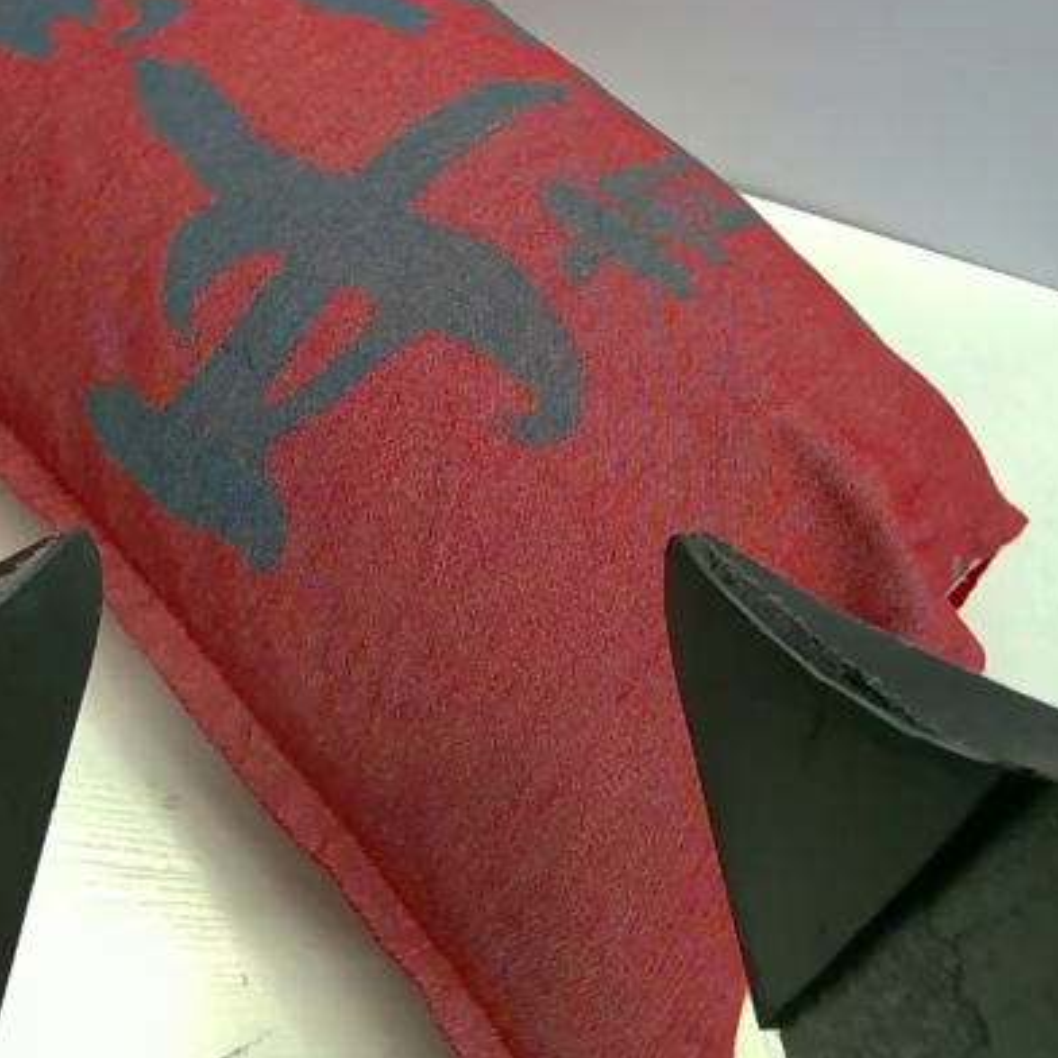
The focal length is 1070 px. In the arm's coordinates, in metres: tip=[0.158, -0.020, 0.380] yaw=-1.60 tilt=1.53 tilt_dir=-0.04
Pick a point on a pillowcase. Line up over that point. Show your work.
Pillowcase: at (298, 279)
Where the gripper would land: (90, 972)
Gap right in the picture ≈ 0.017 m
Gap up in the picture ≈ 0.222 m
Picture right, in the arm's axes = (cos(yaw), sin(yaw)) = (cos(-1.60), sin(-1.60)) = (-0.029, -1.000)
Picture up, in the arm's axes = (-sin(yaw), cos(yaw)) = (1.000, -0.029)
Move = gap right × picture right + gap up × picture up = 0.017 × (-0.029, -1.000) + 0.222 × (1.000, -0.029) = (0.222, -0.023) m
Goal = tip + move = (0.158, -0.020) + (0.222, -0.023) = (0.380, -0.043) m
Length of the move = √(0.222² + (-0.023)²) = 0.223 m
Lined up to begin with (within 0.02 m)? 0.223 ≥ 0.02, so no
